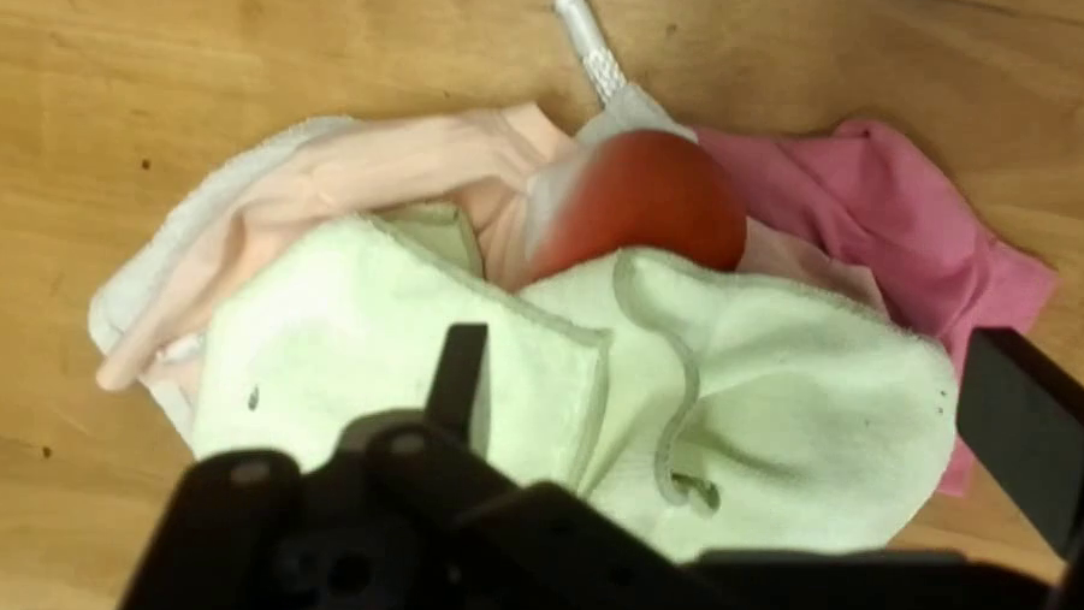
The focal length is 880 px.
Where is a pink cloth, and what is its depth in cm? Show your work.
Position in the image: (843, 189)
Edge pixels: (779, 139), (1028, 328)
Size in the image = √((1028 - 779)² + (328 - 139)²) = 313 px
True size ≈ 13.5 cm
Distance from the camera = focal length · true size / size in the image = 880 · 13.5 / 313 = 38.0 cm
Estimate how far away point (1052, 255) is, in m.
0.371
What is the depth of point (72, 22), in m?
0.406
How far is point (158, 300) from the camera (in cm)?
40.0
